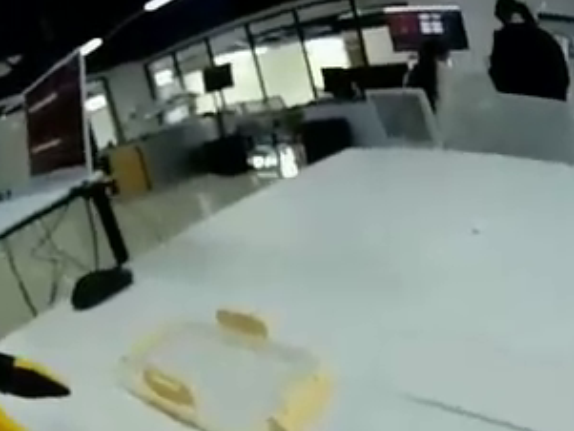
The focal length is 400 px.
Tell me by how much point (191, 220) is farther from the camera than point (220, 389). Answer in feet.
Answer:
10.7 ft
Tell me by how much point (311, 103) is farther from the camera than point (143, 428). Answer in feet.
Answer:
14.6 ft
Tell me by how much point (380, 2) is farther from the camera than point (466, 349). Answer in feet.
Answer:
14.6 ft
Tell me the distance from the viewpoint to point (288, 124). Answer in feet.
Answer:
16.8 ft
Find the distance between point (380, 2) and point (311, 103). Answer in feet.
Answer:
6.1 ft
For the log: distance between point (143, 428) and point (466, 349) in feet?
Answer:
0.9 ft
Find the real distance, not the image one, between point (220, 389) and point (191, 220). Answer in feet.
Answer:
11.0 ft
